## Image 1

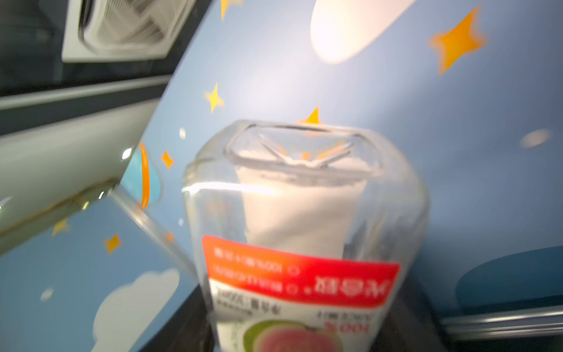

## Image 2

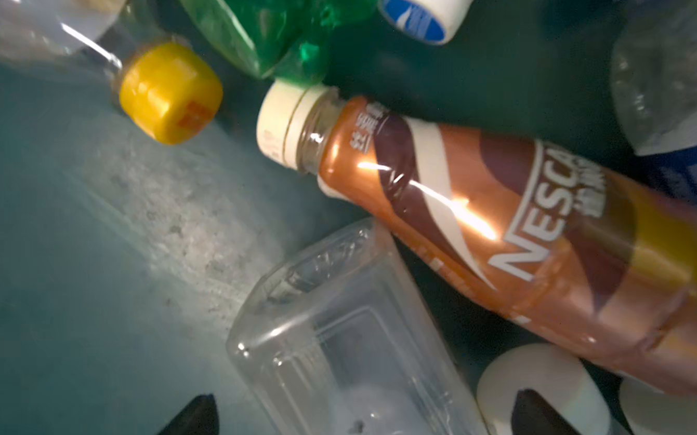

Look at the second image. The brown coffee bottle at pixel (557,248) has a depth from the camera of 10.0 cm.
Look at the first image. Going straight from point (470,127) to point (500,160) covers 7.8 cm.
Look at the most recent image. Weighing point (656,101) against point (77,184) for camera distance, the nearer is point (656,101).
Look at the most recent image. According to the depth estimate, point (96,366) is 16.3 cm from the camera.
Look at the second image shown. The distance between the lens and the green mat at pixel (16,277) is 15.9 cm.
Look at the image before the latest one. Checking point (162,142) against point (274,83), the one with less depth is point (274,83).
